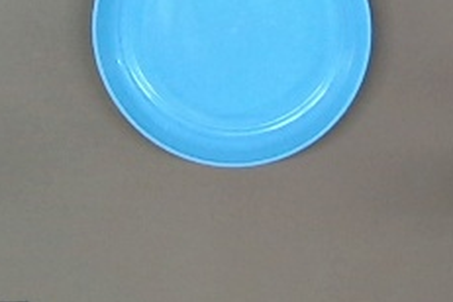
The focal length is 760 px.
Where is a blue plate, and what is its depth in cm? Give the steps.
Position in the image: (232, 4)
Edge pixels: (93, 30), (369, 30)
Size in pixels = 369 - 93 = 276 px
Physical size: about 19.9 cm
Depth = focal length * physical size / size in pixels = 760 * 19.9 / 276 = 54.8 cm
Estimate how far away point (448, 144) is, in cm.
58.4
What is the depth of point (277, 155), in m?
0.566
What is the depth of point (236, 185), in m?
0.588
